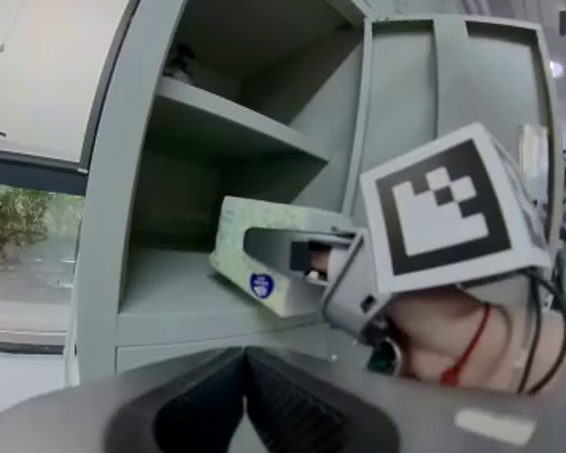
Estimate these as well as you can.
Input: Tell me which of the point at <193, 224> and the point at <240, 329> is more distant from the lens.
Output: The point at <193, 224>
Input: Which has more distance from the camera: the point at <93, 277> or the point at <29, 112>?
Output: The point at <29, 112>
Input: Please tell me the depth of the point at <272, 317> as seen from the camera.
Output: 0.249 m
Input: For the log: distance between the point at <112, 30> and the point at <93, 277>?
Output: 0.951 m
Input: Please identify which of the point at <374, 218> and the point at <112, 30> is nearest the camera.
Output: The point at <374, 218>
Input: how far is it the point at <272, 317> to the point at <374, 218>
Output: 0.174 m
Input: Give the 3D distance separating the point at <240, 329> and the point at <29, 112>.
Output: 0.924 m
